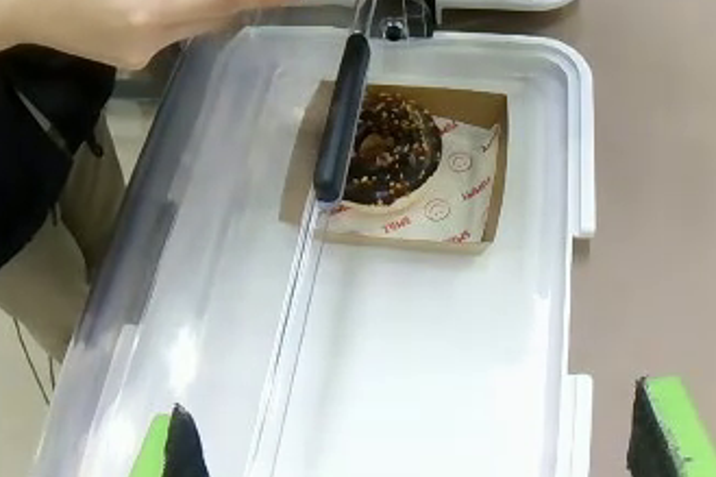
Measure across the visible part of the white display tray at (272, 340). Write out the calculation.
True size ≈ 30.7 cm
Edges: (80, 329), (567, 357)
Size in pixels = sqrt((567 - 80)^2 + (357 - 329)^2) = 488 px
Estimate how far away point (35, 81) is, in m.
0.61
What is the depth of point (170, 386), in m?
0.49
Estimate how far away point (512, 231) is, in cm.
52.9
